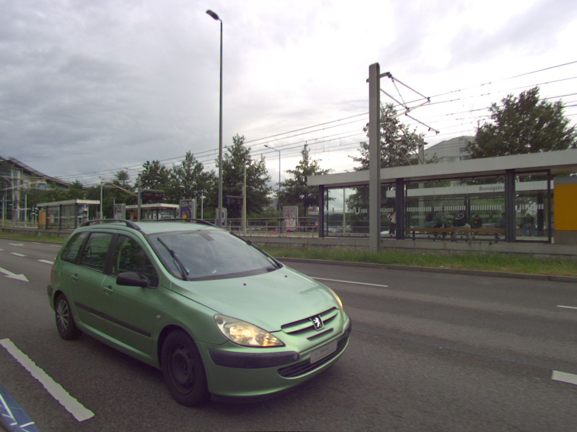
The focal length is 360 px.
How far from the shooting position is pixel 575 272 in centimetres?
867

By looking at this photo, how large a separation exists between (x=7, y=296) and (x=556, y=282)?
12134 mm

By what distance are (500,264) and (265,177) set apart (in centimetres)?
4383

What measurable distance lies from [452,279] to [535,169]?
16.9ft

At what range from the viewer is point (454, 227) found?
12.9 meters

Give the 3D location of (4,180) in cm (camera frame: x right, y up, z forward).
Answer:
(-3559, 431, 4457)

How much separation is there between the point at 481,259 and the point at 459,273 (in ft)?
4.95

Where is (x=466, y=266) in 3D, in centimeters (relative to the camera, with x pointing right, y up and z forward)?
(496, -138, 1014)

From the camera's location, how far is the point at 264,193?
5083cm

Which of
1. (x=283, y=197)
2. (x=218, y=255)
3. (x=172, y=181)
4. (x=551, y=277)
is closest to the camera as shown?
(x=218, y=255)

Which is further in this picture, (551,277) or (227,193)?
(227,193)

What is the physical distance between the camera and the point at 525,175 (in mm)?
11301

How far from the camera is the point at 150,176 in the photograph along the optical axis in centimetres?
6550

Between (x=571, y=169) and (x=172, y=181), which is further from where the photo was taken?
(x=172, y=181)

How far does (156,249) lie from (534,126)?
1276 inches

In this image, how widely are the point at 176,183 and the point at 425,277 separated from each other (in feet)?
193

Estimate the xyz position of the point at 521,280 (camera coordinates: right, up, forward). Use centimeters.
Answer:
(553, -149, 864)

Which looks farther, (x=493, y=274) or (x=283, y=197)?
(x=283, y=197)

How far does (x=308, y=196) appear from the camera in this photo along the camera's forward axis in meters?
45.0

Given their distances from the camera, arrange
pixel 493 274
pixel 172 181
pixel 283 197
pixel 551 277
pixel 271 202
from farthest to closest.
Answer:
1. pixel 172 181
2. pixel 271 202
3. pixel 283 197
4. pixel 493 274
5. pixel 551 277

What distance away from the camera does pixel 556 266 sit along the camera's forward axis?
926 cm

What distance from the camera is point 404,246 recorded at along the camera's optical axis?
1341 centimetres

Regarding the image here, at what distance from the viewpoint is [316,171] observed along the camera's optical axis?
47096 mm
